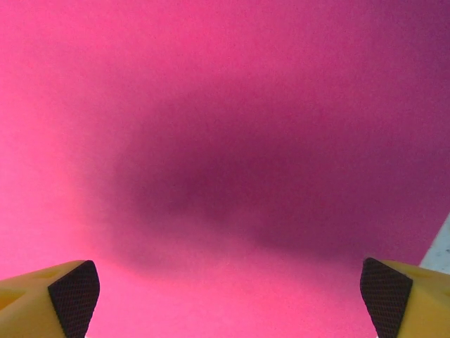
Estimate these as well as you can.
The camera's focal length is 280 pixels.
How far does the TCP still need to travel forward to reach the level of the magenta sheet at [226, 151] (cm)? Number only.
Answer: 3.1
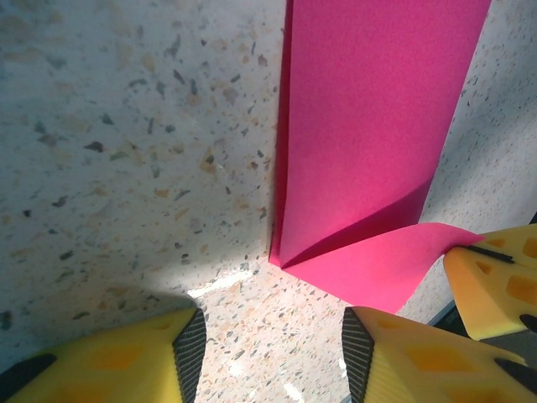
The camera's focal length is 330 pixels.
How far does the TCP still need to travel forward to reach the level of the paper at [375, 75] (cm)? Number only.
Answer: 3.5
